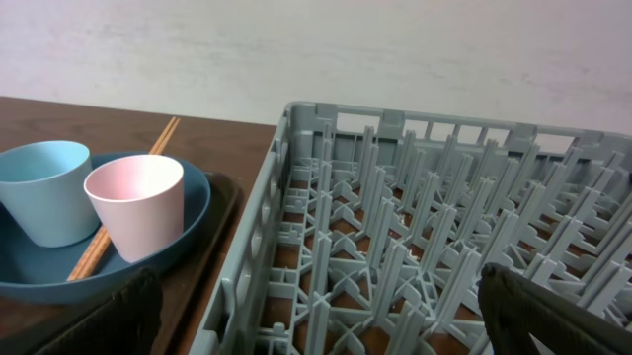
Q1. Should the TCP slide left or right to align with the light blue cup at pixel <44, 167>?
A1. Left

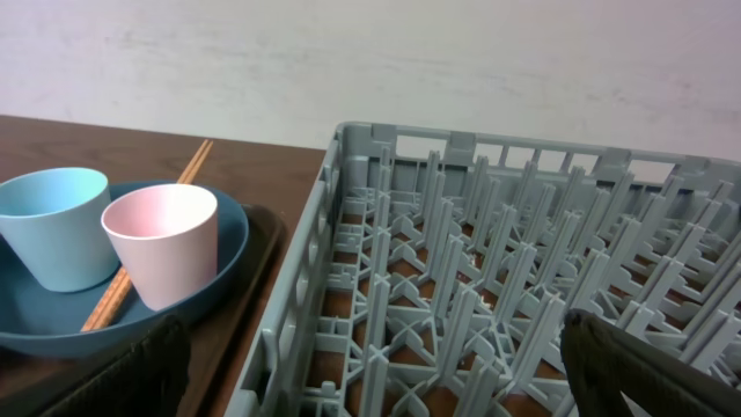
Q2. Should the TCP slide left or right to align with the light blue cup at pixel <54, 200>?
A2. Left

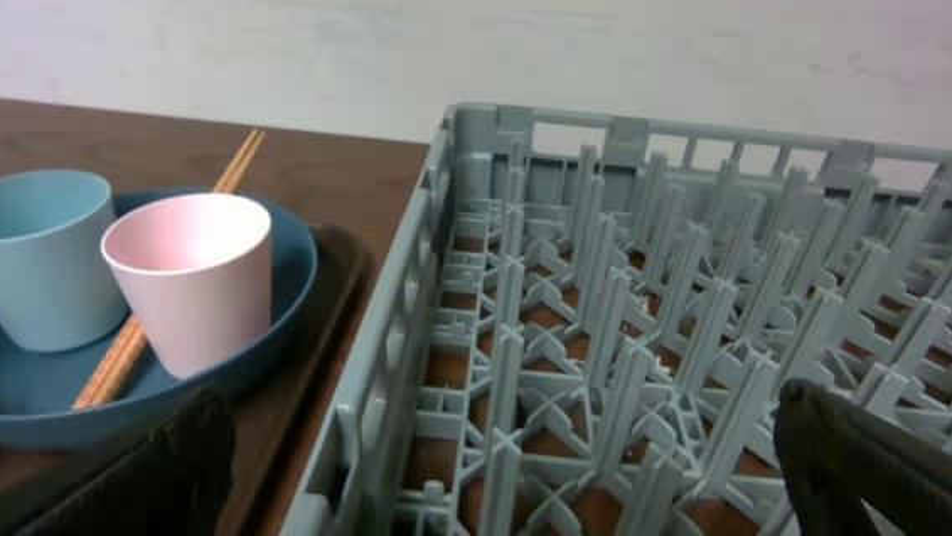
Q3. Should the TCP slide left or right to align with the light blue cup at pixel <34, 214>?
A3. Left

